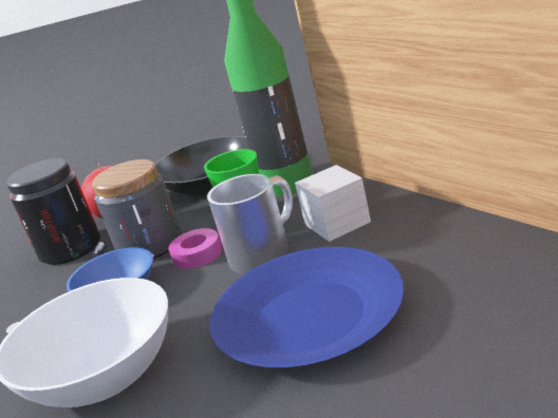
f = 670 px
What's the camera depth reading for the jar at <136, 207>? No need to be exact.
79 cm.
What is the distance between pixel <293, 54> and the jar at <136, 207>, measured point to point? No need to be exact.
90 cm.
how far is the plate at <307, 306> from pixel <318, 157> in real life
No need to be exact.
38 cm.
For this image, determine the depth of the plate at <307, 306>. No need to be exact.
65 cm.
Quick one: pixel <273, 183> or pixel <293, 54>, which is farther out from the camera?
Pixel <293, 54>.
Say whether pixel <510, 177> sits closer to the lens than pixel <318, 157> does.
Yes.
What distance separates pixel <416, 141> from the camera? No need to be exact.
78 cm.
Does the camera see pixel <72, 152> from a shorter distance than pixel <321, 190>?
No.
